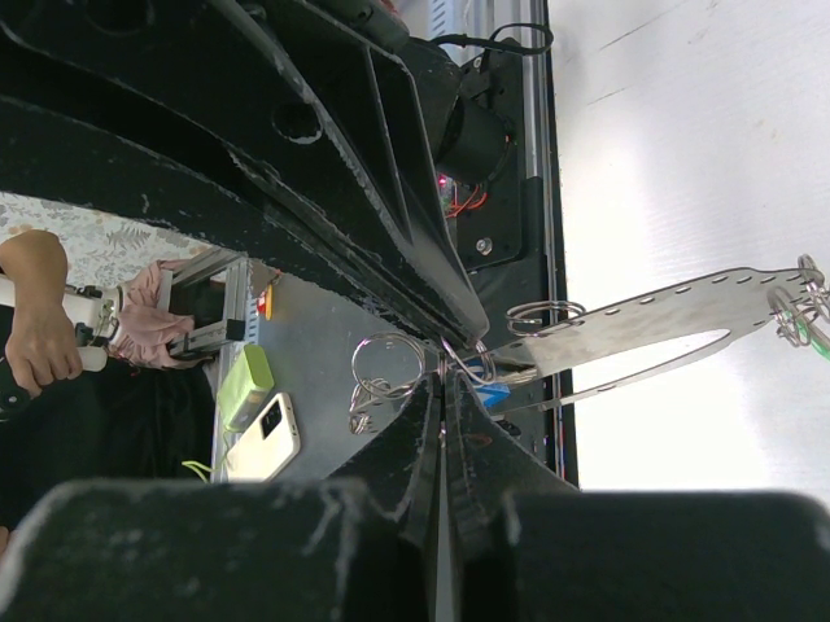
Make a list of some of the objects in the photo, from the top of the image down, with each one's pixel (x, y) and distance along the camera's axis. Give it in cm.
- pink cloth: [145, 332]; 91.4 cm
- green box: [243, 394]; 69.4 cm
- white smartphone: [271, 441]; 65.6 cm

